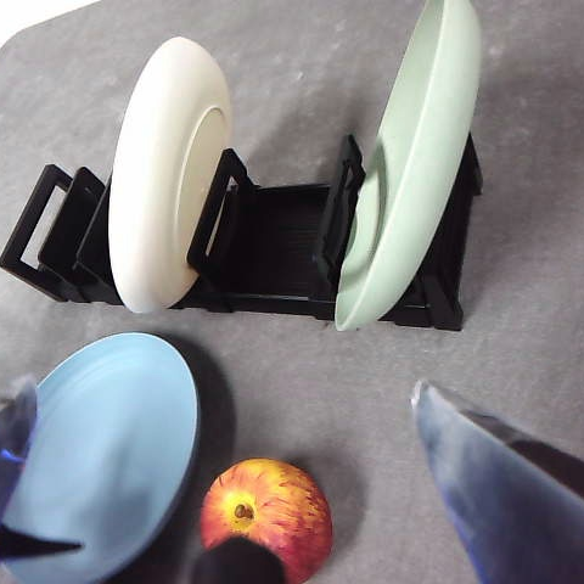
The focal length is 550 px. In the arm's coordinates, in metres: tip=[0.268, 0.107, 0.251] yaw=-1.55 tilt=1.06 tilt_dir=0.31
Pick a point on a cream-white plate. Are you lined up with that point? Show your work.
Cream-white plate: at (166, 170)
Going straight down, the gripper lands at: (420, 562)
Gap right in the image ≈ -0.080 m
Gap up in the image ≈ 0.191 m
Image right, in the arm's axes = (cos(yaw), sin(yaw)) = (cos(-1.55), sin(-1.55)) = (0.021, -1.000)
Image up, in the arm's axes = (-sin(yaw), cos(yaw)) = (1.000, 0.021)
Move = gap right × image right + gap up × image up = -0.080 × (0.021, -1.000) + 0.191 × (1.000, 0.021) = (0.189, 0.084) m
Target = tip + move = (0.268, 0.107) + (0.189, 0.084) = (0.457, 0.191) m
Distance to move = √(0.189² + 0.084²) = 0.207 m
Lined up (within 0.02 m)? 0.207 ≥ 0.02, so no
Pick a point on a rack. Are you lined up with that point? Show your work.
Rack: at (275, 250)
Going straight down, the gripper lands at: (420, 562)
Gap right in the image ≈ -0.069 m
Gap up in the image ≈ 0.236 m
Image right, in the arm's axes = (cos(yaw), sin(yaw)) = (cos(-1.55), sin(-1.55)) = (0.021, -1.000)
Image up, in the arm's axes = (-sin(yaw), cos(yaw)) = (1.000, 0.021)
Move = gap right × image right + gap up × image up = -0.069 × (0.021, -1.000) + 0.236 × (1.000, 0.021) = (0.235, 0.074) m
Target = tip + move = (0.268, 0.107) + (0.235, 0.074) = (0.503, 0.181) m
Distance to move = √(0.235² + 0.074²) = 0.246 m
Lined up (within 0.02 m)? 0.246 ≥ 0.02, so no
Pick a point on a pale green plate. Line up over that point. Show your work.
Pale green plate: at (415, 159)
Going straight down, the gripper lands at: (420, 562)
Gap right in the image ≈ 0.055 m
Gap up in the image ≈ 0.122 m
Image right, in the arm's axes = (cos(yaw), sin(yaw)) = (cos(-1.55), sin(-1.55)) = (0.021, -1.000)
Image up, in the arm's axes = (-sin(yaw), cos(yaw)) = (1.000, 0.021)
Move = gap right × image right + gap up × image up = 0.055 × (0.021, -1.000) + 0.122 × (1.000, 0.021) = (0.123, -0.052) m
Target = tip + move = (0.268, 0.107) + (0.123, -0.052) = (0.391, 0.055) m
Distance to move = √(0.123² + (-0.052)²) = 0.134 m
Lined up before the move (within 0.02 m)? 0.134 ≥ 0.02, so no
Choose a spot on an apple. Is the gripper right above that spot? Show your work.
Apple: at (269, 504)
Going straight down, the gripper lands at: (420, 562)
Gap right in the image ≈ -0.064 m
Gap up in the image ≈ 0.023 m
Image right, in the arm's axes = (cos(yaw), sin(yaw)) = (cos(-1.55), sin(-1.55)) = (0.021, -1.000)
Image up, in the arm's axes = (-sin(yaw), cos(yaw)) = (1.000, 0.021)
Move = gap right × image right + gap up × image up = -0.064 × (0.021, -1.000) + 0.023 × (1.000, 0.021) = (0.022, 0.064) m
Target = tip + move = (0.268, 0.107) + (0.022, 0.064) = (0.290, 0.171) m
Distance to move = √(0.022² + 0.064²) = 0.068 m
Lined up (within 0.02 m)? 0.068 ≥ 0.02, so no
